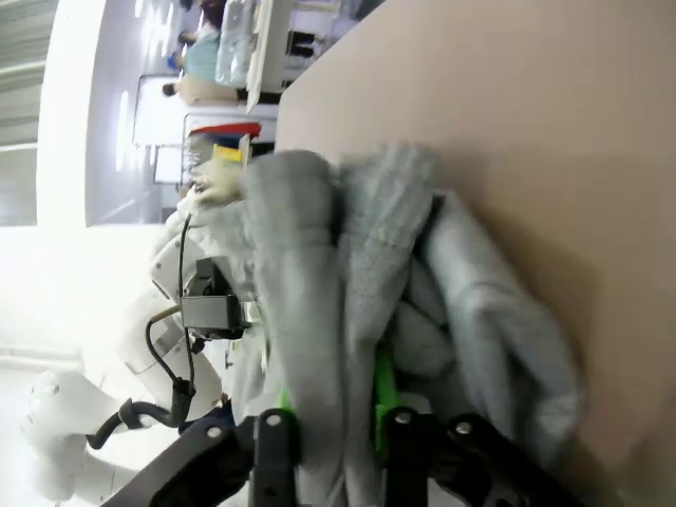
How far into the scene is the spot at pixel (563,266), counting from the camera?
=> Around 9.7 cm
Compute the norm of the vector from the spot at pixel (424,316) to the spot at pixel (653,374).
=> Around 7.3 cm
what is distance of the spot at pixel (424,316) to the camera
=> Around 12.1 cm
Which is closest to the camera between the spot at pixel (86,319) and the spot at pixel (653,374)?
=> The spot at pixel (653,374)
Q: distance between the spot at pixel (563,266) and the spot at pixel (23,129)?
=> Around 487.6 cm
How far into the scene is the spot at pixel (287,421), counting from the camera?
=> Around 9.6 cm
